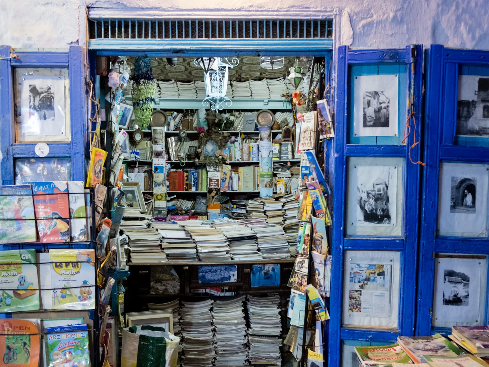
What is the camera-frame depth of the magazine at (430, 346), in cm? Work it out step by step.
Edges: (398, 337), (462, 351)
Physical size across the line of sight ~ 37.4 cm
Size in the image = sqrt((462 - 398)**2 + (351 - 337)**2) = 66 px
Focal length ~ 430 px
Depth = focal length * physical size / size in the image = 430 * 37.4 / 66 = 243.7 cm
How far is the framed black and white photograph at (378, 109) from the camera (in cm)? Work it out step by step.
Edges: (376, 75), (376, 136)
Physical size across the line of sight ~ 38.0 cm
Size in the image = 136 - 75 = 61 px
Depth = focal length * physical size / size in the image = 430 * 38.0 / 61 = 267.9 cm
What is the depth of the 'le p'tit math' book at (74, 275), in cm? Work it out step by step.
Edges: (71, 248), (71, 309)
Physical size across the line of sight ~ 36.9 cm
Size in the image = 309 - 248 = 61 px
Depth = focal length * physical size / size in the image = 430 * 36.9 / 61 = 260.1 cm
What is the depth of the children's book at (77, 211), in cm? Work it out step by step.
Edges: (76, 181), (80, 241)
Physical size across the line of sight ~ 36.5 cm
Size in the image = sqrt((80 - 76)**2 + (241 - 181)**2) = 60 px
Depth = focal length * physical size / size in the image = 430 * 36.5 / 60 = 261.6 cm
